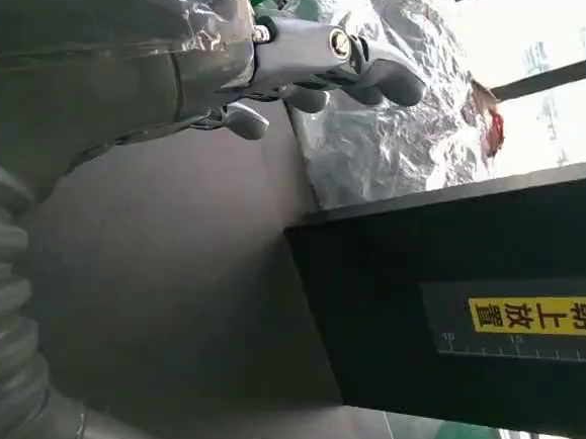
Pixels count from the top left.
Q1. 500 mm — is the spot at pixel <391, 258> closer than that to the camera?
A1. yes

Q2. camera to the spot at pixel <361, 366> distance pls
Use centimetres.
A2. About 31.9 cm.

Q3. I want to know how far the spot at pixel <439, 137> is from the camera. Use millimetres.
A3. I'd estimate 423 mm.

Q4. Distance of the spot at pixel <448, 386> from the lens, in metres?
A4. 0.278 m, roughly.

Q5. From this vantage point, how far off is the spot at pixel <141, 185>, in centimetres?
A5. About 24.5 cm from the camera.

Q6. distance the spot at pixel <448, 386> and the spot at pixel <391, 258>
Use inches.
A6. approx 3.7 in

